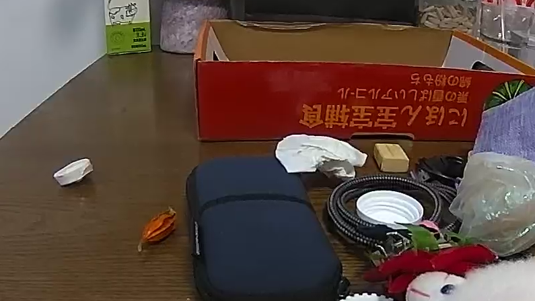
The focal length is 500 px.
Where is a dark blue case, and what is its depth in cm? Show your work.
Pixel: (258, 239)
Opposite edges: (190, 245), (326, 232)
Size in the image = √((326 − 190)² + (245 − 232)²) = 137 px
Real size ≈ 6.9 cm
Depth = focal length × real size / size in the image = 500 × 6.9 / 137 = 25.2 cm
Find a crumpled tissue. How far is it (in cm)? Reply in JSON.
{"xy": [319, 153], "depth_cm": 33.2}
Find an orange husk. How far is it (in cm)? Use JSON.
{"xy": [158, 227], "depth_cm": 28.9}
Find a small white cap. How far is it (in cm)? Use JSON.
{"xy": [73, 172], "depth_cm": 34.8}
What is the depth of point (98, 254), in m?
0.28
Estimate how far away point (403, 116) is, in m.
0.43
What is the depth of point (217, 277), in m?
0.23
